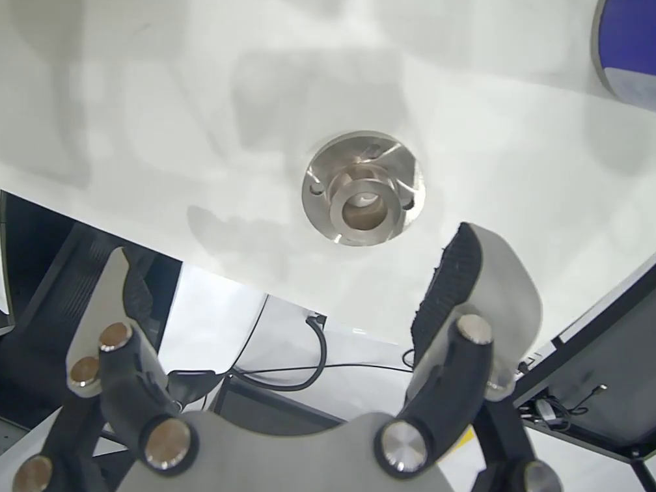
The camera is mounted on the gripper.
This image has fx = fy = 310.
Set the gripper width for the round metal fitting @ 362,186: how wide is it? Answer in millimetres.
56

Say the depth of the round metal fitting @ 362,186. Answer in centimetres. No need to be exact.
13

